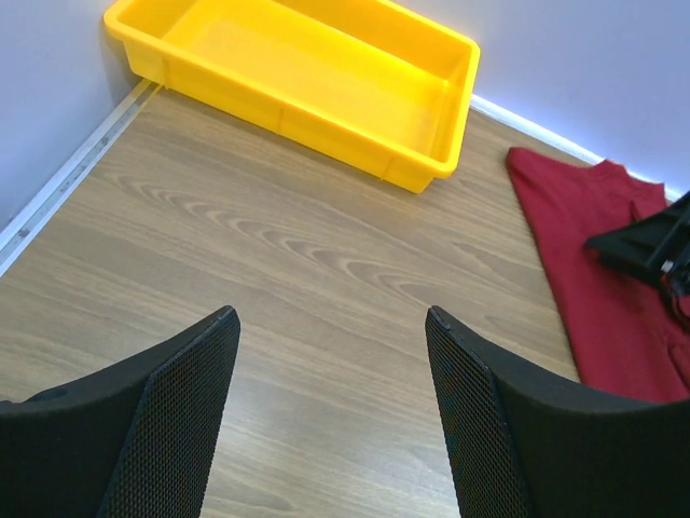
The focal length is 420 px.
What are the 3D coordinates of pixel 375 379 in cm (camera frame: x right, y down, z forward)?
(2.5, 10.1, 37.1)

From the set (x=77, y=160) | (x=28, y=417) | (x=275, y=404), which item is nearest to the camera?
(x=28, y=417)

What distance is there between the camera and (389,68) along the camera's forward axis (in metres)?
0.570

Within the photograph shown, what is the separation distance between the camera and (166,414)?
92mm

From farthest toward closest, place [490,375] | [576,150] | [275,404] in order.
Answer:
[576,150], [275,404], [490,375]

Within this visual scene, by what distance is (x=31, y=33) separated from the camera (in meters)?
0.336

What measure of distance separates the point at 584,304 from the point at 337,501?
337mm

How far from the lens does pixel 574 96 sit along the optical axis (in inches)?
22.33

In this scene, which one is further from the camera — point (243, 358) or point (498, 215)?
point (498, 215)

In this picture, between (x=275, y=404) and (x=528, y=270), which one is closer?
(x=275, y=404)

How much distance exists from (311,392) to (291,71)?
0.384m

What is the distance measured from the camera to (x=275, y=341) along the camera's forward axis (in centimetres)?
36.3

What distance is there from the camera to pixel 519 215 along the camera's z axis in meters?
0.514

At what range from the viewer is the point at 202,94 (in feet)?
1.448

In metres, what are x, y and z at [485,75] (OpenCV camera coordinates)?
(0.191, -0.262, 0.581)

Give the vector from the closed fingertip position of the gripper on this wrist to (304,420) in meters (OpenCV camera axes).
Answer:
(-0.029, 0.107, 0.191)

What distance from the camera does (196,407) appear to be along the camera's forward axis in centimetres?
10.9

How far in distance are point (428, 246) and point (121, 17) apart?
382mm

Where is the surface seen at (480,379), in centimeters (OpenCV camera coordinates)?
(2.9, 2.5, 9.1)

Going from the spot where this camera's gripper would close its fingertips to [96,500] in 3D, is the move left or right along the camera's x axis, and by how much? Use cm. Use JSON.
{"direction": "left", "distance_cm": 3.5}

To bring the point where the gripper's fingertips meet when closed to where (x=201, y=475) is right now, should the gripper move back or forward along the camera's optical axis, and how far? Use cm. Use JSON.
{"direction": "back", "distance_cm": 3.6}

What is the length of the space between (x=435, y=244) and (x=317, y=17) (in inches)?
14.08

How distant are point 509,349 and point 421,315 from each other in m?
0.098

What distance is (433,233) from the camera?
1.522 ft

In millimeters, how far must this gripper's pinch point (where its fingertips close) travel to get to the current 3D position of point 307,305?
239

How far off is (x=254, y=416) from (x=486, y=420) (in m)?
0.279

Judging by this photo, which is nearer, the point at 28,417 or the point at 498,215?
the point at 28,417
